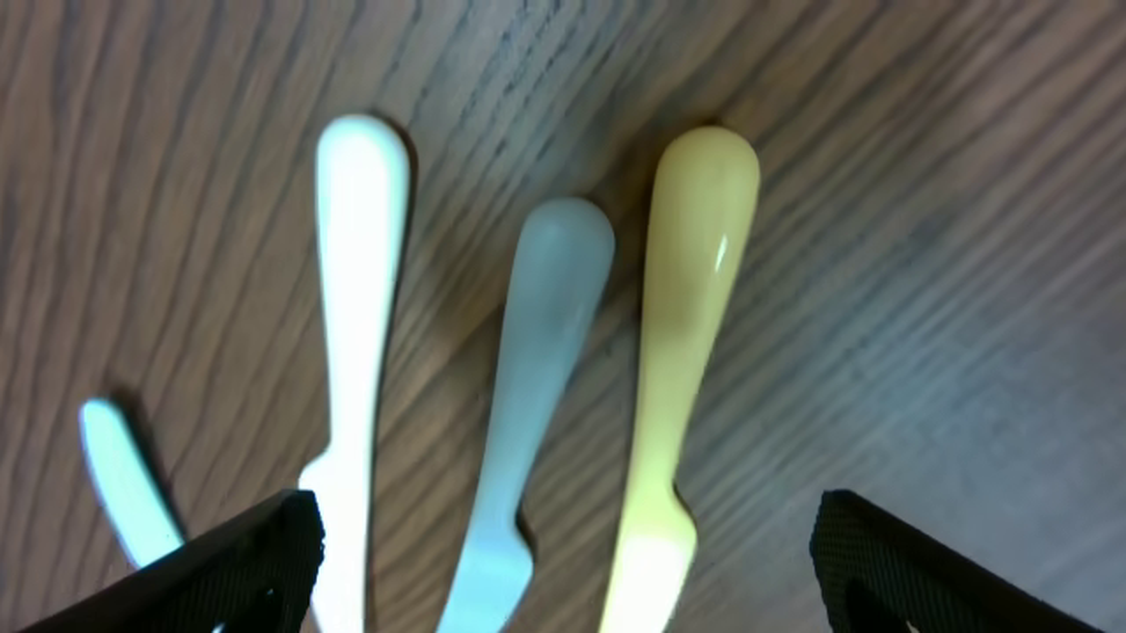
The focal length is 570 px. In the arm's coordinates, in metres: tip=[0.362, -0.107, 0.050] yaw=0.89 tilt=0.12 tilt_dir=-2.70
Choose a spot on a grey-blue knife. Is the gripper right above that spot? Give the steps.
Grey-blue knife: at (549, 354)
Going straight down, the gripper lands at: (583, 366)
Offset right in the image ≈ -0.008 m
Offset up in the image ≈ 0.004 m
Image right, in the arm's axes = (cos(yaw), sin(yaw)) = (cos(0.89), sin(0.89)) = (0.629, 0.777)
Image up, in the arm's axes = (-sin(yaw), cos(yaw)) = (-0.777, 0.629)
Move = offset right * image right + offset up * image up = -0.008 * (0.629, 0.777) + 0.004 * (-0.777, 0.629) = (-0.008, -0.004) m
Target = tip + move = (0.362, -0.107) + (-0.008, -0.004) = (0.354, -0.111) m
Distance to move = sqrt((-0.008)^2 + (-0.004)^2) = 0.009 m
Lined up (within 0.02 m)? 0.009 < 0.02, so yes
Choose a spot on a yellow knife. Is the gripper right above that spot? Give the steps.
Yellow knife: at (695, 317)
Going straight down, the gripper lands at: (583, 366)
Offset right in the image ≈ 0.026 m
Offset up in the image ≈ 0.017 m
Image right, in the arm's axes = (cos(yaw), sin(yaw)) = (cos(0.89), sin(0.89)) = (0.629, 0.777)
Image up, in the arm's axes = (-sin(yaw), cos(yaw)) = (-0.777, 0.629)
Move = offset right * image right + offset up * image up = 0.026 * (0.629, 0.777) + 0.017 * (-0.777, 0.629) = (0.003, 0.031) m
Target = tip + move = (0.362, -0.107) + (0.003, 0.031) = (0.365, -0.076) m
Distance to move = sqrt(0.003^2 + 0.031^2) = 0.031 m
Lined up (within 0.02 m)? 0.031 >= 0.02, so no
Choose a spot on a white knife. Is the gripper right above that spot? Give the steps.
White knife: at (361, 264)
Going straight down, the gripper lands at: (583, 366)
Offset right in the image ≈ -0.056 m
Offset up in the image ≈ 0.027 m
Image right, in the arm's axes = (cos(yaw), sin(yaw)) = (cos(0.89), sin(0.89)) = (0.629, 0.777)
Image up, in the arm's axes = (-sin(yaw), cos(yaw)) = (-0.777, 0.629)
Move = offset right * image right + offset up * image up = -0.056 * (0.629, 0.777) + 0.027 * (-0.777, 0.629) = (-0.056, -0.027) m
Target = tip + move = (0.362, -0.107) + (-0.056, -0.027) = (0.306, -0.134) m
Distance to move = sqrt((-0.056)^2 + (-0.027)^2) = 0.062 m
Lined up (within 0.02 m)? 0.062 >= 0.02, so no
